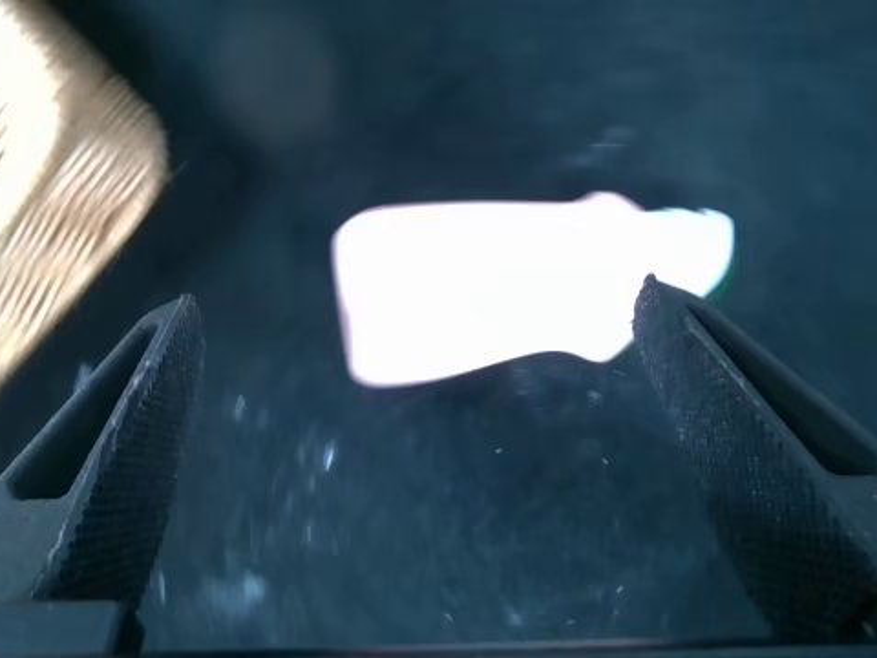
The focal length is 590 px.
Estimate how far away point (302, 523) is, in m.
0.21
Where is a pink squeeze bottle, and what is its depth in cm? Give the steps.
Position in the image: (510, 293)
Opposite edges: (337, 301), (730, 262)
Size in the image = sqrt((730 - 337)^2 + (301 - 262)^2) = 395 px
Real size: about 12.3 cm
Depth = focal length * real size / size in the image = 590 * 12.3 / 395 = 18.4 cm
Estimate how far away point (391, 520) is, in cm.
20.9
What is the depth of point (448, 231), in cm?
17.6
